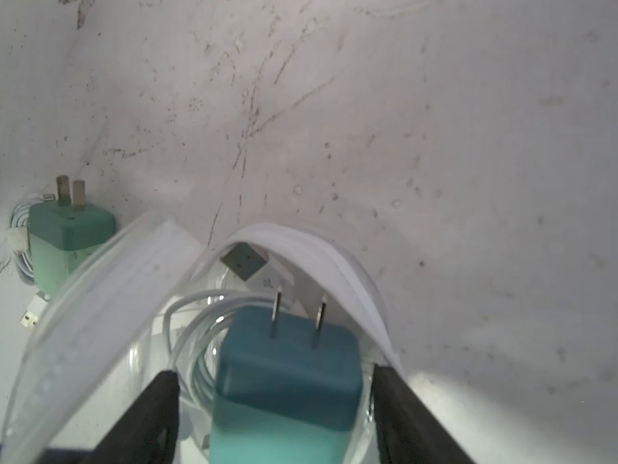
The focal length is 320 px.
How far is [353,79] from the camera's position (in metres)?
0.103

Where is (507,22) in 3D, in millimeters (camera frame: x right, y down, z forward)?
(51, -51, 86)

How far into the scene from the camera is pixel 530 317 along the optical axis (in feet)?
0.322

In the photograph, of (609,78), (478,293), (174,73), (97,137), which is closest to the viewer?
(609,78)

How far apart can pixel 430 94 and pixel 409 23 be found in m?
0.021

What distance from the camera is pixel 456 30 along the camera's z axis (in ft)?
0.297

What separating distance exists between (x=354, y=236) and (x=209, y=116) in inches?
2.98

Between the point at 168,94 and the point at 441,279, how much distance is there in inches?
5.13

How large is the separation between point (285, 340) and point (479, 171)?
0.241 feet

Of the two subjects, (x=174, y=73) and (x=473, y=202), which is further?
(x=174, y=73)

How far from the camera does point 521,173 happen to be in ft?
0.302

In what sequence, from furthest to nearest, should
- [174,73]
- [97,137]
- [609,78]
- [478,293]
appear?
[97,137], [174,73], [478,293], [609,78]

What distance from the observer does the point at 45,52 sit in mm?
166

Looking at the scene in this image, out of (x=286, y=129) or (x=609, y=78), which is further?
(x=286, y=129)

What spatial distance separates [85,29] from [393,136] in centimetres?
16.9

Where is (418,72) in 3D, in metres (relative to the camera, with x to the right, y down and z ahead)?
(0.032, -0.045, 0.096)

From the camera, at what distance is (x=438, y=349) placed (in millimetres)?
110

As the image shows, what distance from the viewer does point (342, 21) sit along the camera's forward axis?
0.101 metres

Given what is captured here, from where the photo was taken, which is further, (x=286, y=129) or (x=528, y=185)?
(x=286, y=129)

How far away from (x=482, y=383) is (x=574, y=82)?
81 mm

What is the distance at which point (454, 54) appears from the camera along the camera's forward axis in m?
0.092

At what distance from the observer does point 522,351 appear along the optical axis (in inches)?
3.96

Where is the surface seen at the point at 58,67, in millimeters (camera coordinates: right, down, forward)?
(-147, -90, 163)
